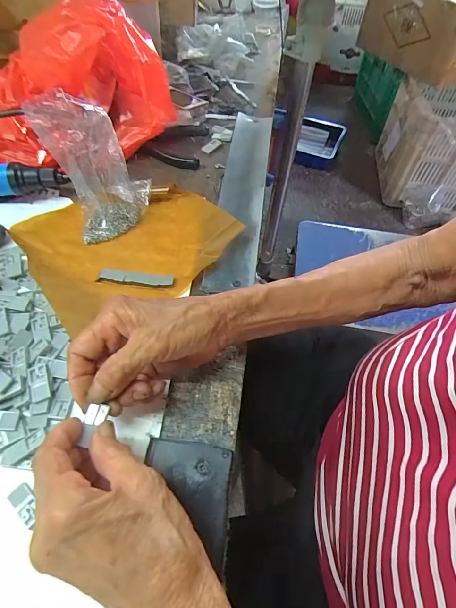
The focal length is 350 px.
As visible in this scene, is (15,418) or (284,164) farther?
(284,164)

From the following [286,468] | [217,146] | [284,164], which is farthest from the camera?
[284,164]

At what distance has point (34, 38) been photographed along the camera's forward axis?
46.4 cm

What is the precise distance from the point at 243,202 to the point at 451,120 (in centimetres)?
116.7

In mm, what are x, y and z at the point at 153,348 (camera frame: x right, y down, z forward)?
(-46, 27, 220)

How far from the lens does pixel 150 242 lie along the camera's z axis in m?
0.382

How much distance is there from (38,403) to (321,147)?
1.845m

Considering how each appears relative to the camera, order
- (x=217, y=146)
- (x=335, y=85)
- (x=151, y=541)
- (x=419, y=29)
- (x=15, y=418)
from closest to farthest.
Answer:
(x=151, y=541) → (x=15, y=418) → (x=217, y=146) → (x=419, y=29) → (x=335, y=85)

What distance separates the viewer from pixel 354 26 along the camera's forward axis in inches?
85.87

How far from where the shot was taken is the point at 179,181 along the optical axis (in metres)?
0.453

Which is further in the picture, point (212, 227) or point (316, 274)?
point (212, 227)

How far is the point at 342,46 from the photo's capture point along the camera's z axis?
2162mm

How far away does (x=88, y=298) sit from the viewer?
325 millimetres

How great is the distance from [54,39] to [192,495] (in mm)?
527

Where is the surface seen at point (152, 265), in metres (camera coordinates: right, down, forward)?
(-0.077, -0.039, 0.362)

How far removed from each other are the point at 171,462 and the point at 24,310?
0.191 meters

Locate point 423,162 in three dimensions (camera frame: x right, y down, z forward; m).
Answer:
(0.735, -0.534, 1.331)

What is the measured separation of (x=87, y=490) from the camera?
167 millimetres

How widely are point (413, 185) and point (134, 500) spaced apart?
1.568 metres

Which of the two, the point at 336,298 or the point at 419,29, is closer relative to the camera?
the point at 336,298

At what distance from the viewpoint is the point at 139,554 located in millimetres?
158

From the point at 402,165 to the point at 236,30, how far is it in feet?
3.148

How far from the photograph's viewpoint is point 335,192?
5.015 feet
